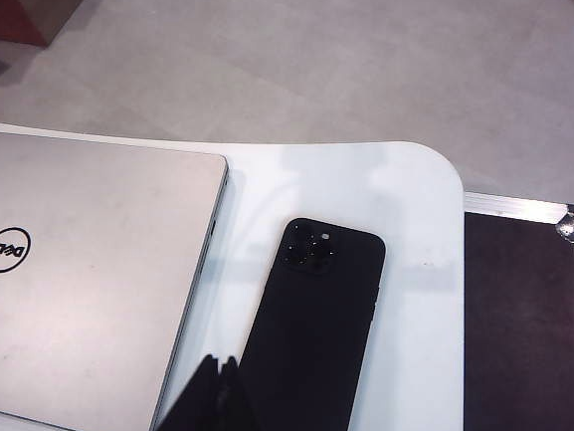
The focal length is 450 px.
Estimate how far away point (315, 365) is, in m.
0.307
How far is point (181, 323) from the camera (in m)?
0.328
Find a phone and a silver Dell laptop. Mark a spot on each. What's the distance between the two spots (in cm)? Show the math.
Phone: at (301, 360), depth: about 30.9 cm
Silver Dell laptop: at (76, 240), depth: about 36.8 cm
Difference across the image: about 19.4 cm
Depth difference = 36.8 - 30.9 = 5.9 cm
Total distance = sqrt(difference across the image^2 + depth difference^2) = sqrt(19.4^2 + 5.9^2) = 20.3 cm
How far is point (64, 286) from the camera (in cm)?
34.9
